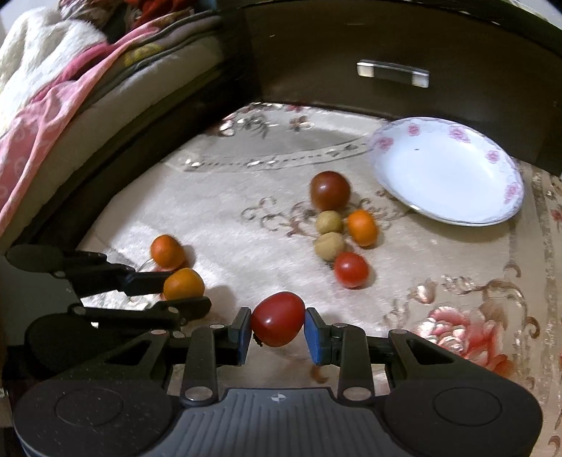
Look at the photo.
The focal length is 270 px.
In camera coordinates, pixel (298, 90) has a depth of 0.39 m.
From the lens, the tomato near (277, 318) is about 0.13 m away.
Going straight from the plate near (450, 166) to the tomato near (277, 318) covers 0.28 m.
The plate near (450, 166) lies at roughly 0.27 m from the camera.
The distance between the camera and pixel (111, 300) comes out to 0.24 m.
The estimated depth of pixel (365, 152) from the camera is 0.32 m.
The z-distance from the camera to pixel (199, 158) is 0.37 m.
The camera depth at pixel (133, 194) is 0.33 m.
